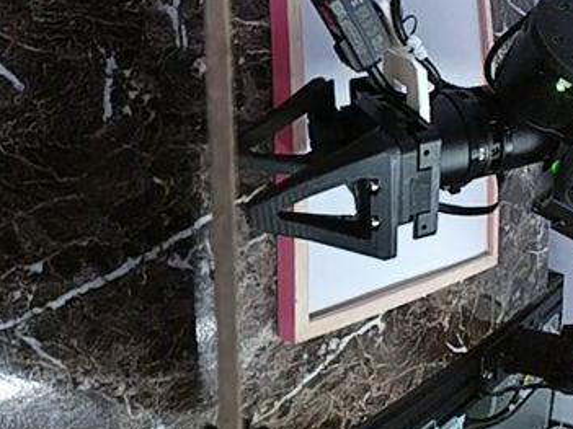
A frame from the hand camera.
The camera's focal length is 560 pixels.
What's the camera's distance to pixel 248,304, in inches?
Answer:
15.9 in
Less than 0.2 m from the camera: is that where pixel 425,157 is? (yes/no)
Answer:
no
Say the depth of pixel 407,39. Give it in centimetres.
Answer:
27.4 cm
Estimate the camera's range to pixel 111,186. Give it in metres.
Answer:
0.324 m
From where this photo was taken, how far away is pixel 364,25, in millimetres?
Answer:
272 mm
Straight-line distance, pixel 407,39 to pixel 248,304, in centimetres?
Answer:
22.1 cm
